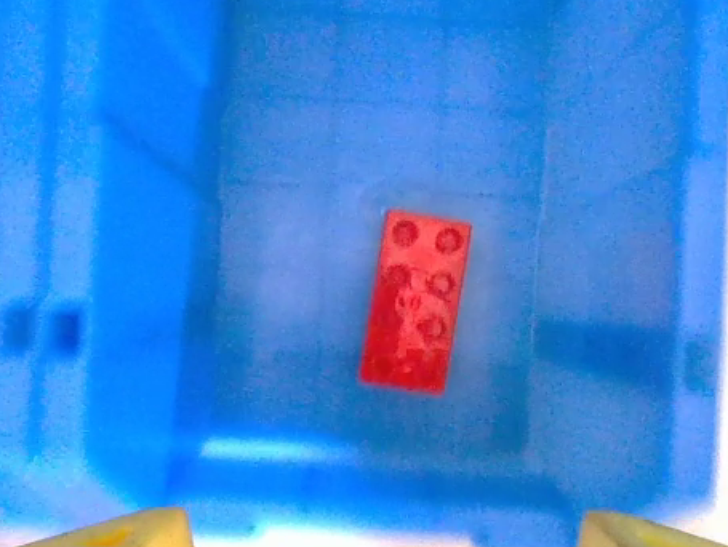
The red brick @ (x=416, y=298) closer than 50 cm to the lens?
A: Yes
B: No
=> A
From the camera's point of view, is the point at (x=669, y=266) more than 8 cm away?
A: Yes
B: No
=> A
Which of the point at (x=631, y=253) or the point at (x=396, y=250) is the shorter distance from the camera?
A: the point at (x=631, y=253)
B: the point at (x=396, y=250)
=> A
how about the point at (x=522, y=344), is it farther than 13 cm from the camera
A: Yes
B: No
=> A
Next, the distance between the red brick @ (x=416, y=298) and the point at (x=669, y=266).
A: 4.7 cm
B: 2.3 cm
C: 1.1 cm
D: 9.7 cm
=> D
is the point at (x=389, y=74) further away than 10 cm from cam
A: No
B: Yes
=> B
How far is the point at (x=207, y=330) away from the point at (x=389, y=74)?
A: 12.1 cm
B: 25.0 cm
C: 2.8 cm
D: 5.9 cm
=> A
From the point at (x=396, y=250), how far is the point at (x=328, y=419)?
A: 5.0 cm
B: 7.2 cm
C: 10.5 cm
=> B
